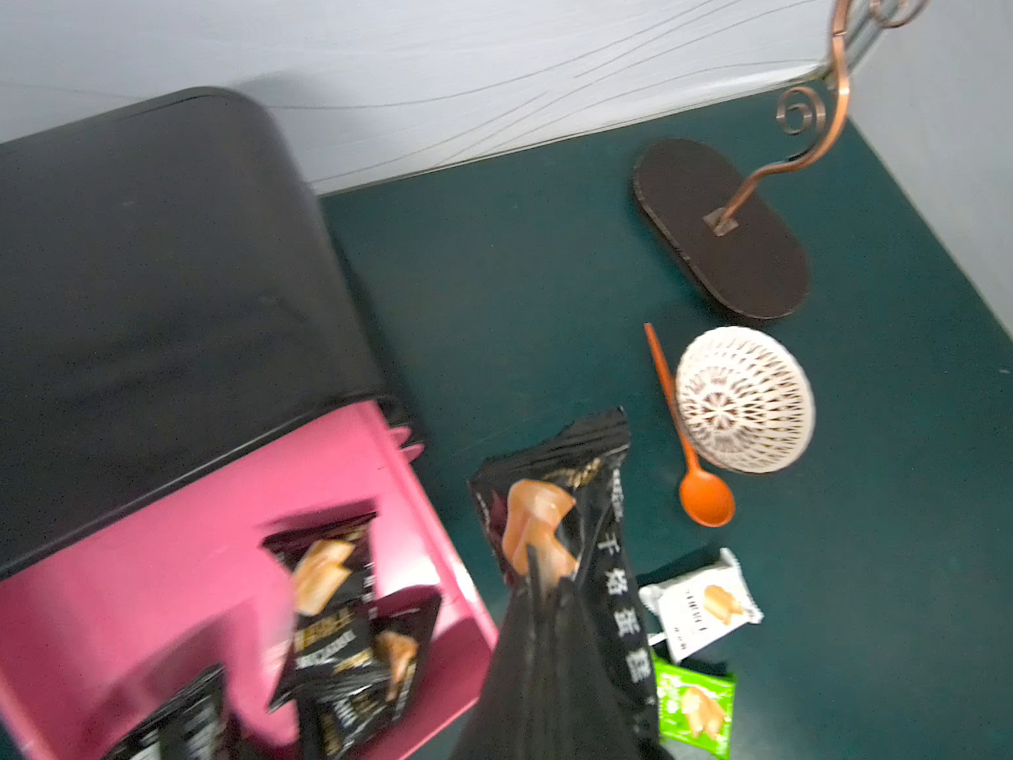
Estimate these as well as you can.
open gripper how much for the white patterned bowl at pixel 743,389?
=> My estimate is 10.6 centimeters.
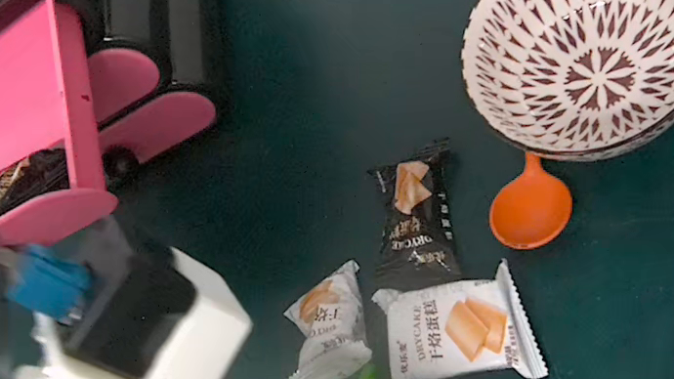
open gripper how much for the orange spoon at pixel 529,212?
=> My estimate is 3.6 centimeters.
